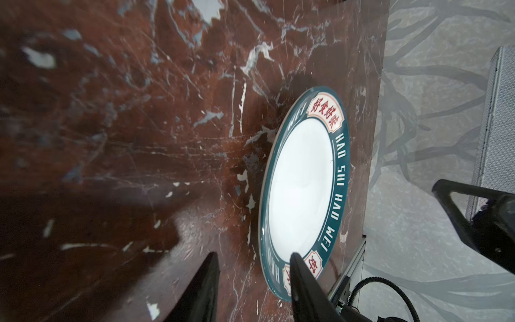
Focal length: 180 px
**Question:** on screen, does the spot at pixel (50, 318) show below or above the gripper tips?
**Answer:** below

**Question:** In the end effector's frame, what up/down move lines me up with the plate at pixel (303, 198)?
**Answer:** down: 4.0 cm

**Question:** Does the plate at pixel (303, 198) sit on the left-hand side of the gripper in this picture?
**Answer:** no

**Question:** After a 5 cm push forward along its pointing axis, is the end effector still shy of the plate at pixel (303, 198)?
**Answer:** yes

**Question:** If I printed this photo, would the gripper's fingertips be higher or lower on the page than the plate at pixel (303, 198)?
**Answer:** lower

